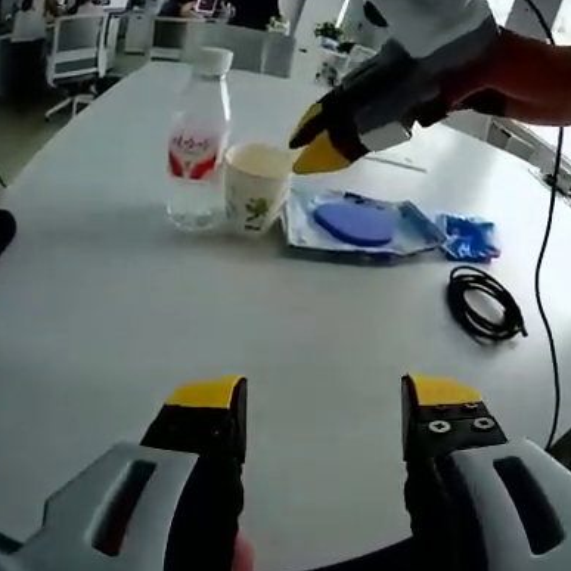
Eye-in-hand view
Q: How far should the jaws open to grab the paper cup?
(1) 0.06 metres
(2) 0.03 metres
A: 1
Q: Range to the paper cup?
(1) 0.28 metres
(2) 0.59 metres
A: 1
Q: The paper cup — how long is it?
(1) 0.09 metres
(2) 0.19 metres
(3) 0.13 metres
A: 1
